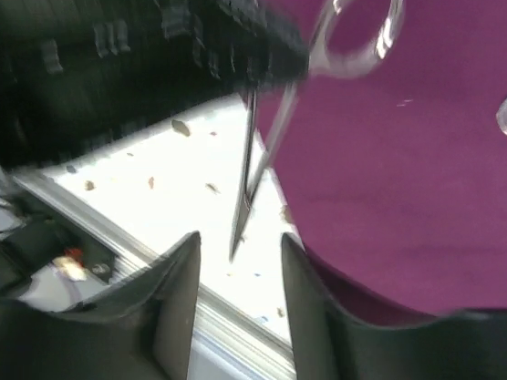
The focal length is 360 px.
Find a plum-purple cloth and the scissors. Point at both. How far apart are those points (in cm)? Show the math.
Plum-purple cloth: pixel (403, 177), depth: about 23.3 cm
Scissors: pixel (355, 65), depth: about 21.4 cm
Difference across the image: about 7.6 cm
Depth difference = 23.3 - 21.4 = 1.9 cm
Total distance = sqrt(difference across the image^2 + depth difference^2) = sqrt(7.6^2 + 1.9^2) = 7.8 cm
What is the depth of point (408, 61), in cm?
20.0
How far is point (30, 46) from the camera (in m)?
0.071
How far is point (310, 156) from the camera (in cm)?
25.8
